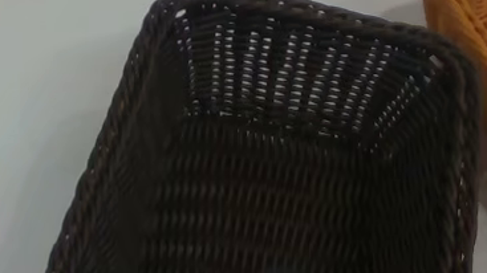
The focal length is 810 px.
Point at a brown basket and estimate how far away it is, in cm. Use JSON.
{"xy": [284, 131], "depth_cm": 56.0}
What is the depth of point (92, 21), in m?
0.643
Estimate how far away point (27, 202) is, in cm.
55.0
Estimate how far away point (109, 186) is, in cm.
44.5
